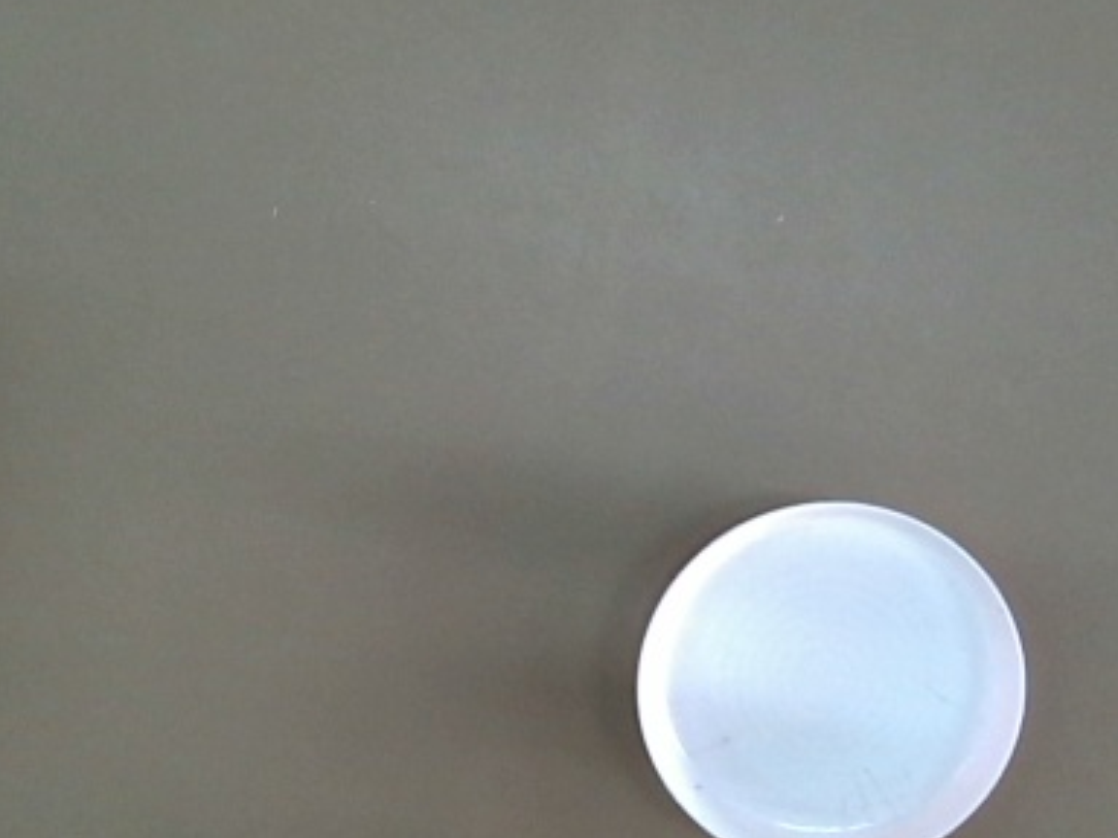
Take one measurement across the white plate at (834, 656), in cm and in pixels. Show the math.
Physical size: about 18.5 cm
Opposite edges: (639, 688), (1023, 688)
Apparent size = 1023 - 639 = 384 px
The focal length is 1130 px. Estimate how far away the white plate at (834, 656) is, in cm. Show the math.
Distance = focal length * physical size / apparent size = 1130 * 18.5 / 384 = 54.4 cm
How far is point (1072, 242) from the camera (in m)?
0.520
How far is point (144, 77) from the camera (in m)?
0.534
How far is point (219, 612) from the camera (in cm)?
57.6
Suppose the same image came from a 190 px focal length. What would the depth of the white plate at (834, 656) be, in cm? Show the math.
Distance = focal length * physical size / apparent size = 190 * 18.5 / 384 = 9.2 cm
